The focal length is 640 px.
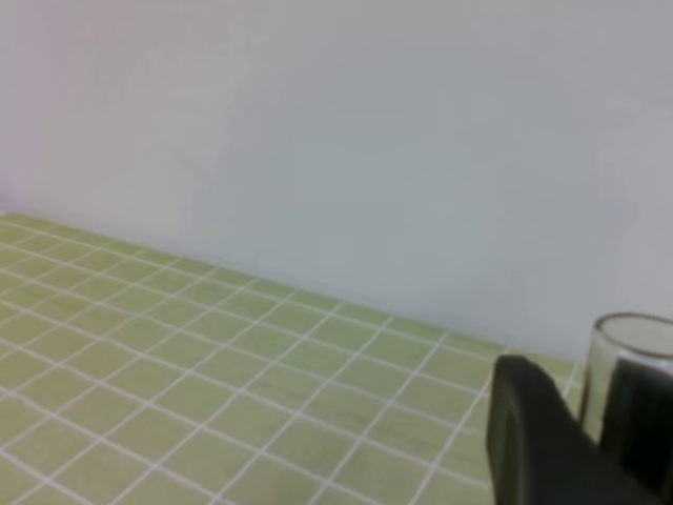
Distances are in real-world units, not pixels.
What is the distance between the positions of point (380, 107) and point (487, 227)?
0.115 meters

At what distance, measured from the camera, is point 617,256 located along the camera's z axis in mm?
414

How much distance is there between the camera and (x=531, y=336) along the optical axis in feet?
1.539

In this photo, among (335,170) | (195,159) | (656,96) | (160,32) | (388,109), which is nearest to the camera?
(656,96)

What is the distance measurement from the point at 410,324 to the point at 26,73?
18.56 inches

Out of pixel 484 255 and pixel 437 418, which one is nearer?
pixel 437 418

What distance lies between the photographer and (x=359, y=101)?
46.8 cm

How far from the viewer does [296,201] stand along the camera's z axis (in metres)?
0.539

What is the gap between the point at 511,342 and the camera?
1.568ft

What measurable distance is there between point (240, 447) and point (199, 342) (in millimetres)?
129

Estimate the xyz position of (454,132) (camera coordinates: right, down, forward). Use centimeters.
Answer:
(8.9, -9.5, 43.9)

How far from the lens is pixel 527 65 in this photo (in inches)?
15.59

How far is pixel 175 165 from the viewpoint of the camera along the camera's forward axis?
59.9 centimetres

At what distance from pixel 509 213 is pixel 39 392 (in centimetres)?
34.8

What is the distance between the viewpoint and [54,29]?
0.611 m

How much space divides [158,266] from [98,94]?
0.569 ft

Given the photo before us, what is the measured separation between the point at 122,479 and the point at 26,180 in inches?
19.33

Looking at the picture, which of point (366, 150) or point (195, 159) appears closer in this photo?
point (366, 150)

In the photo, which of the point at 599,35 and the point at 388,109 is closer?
the point at 599,35

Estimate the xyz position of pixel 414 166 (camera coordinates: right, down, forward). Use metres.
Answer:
(0.066, -0.076, 0.466)

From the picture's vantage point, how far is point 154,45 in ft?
1.810

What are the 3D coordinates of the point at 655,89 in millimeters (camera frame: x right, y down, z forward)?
(187, -102, 364)

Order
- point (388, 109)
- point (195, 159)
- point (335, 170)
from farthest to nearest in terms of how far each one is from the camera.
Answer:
point (195, 159) > point (335, 170) > point (388, 109)
